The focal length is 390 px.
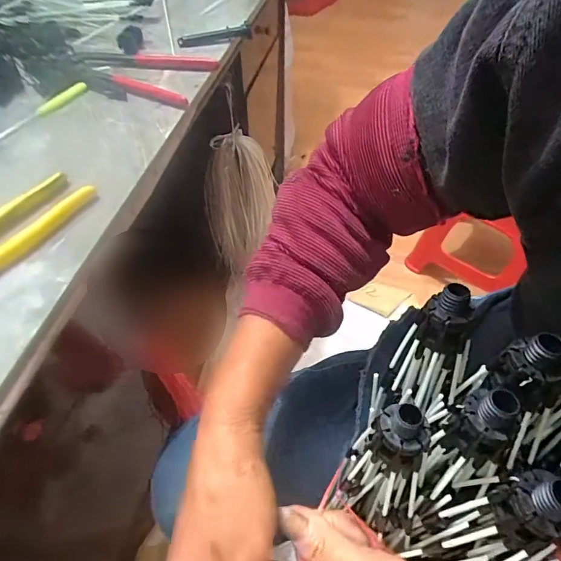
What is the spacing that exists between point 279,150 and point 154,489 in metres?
1.031

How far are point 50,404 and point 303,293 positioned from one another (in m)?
0.979

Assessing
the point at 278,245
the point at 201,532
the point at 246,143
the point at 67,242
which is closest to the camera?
the point at 201,532

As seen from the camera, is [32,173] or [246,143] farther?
[246,143]

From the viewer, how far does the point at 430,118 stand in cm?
20.4

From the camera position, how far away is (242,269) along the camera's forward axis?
1.200m

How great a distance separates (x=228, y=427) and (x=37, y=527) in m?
0.904

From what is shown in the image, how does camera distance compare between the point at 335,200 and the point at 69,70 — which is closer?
the point at 335,200

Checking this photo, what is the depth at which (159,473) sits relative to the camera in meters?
0.372

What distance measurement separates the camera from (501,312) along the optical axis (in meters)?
0.383

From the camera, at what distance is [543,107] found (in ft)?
0.492

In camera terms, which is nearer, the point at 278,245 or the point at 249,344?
the point at 249,344

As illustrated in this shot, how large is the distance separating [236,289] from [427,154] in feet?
3.329

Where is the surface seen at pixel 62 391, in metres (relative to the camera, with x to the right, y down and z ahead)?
(-0.560, 0.285, 1.010)

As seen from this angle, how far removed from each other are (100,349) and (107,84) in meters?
0.816

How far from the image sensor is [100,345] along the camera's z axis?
108.7cm

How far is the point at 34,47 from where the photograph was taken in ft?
1.598

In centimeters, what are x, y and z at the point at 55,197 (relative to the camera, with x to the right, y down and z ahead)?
(-20.2, -7.4, 35.3)

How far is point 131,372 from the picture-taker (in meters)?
1.051

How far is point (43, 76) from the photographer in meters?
0.480

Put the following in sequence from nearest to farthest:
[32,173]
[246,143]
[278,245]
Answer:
[278,245]
[32,173]
[246,143]

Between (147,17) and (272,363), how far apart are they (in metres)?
0.600

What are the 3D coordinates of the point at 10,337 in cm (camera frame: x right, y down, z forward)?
(-18.1, 3.8, 26.3)
